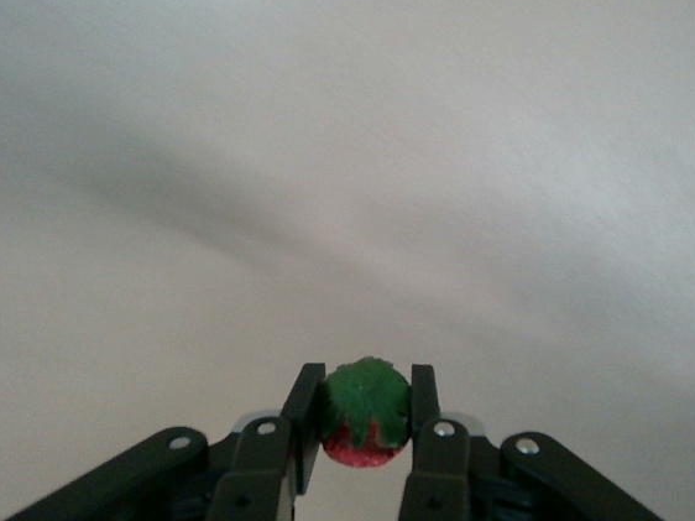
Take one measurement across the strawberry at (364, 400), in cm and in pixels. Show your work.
Real span ≈ 3.2 cm
Edge pixels: (364, 358), (364, 467)
Span in the image = 467 - 358 = 109 px
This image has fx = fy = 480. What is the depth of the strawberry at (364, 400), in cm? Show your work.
Distance from the camera = focal length * real span / span in the image = 480 * 3.2 / 109 = 14.1 cm
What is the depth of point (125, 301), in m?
0.300
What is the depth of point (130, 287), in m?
0.298
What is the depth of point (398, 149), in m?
0.291
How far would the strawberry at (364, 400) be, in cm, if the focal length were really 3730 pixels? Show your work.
Distance from the camera = focal length * real span / span in the image = 3730 * 3.2 / 109 = 109.5 cm
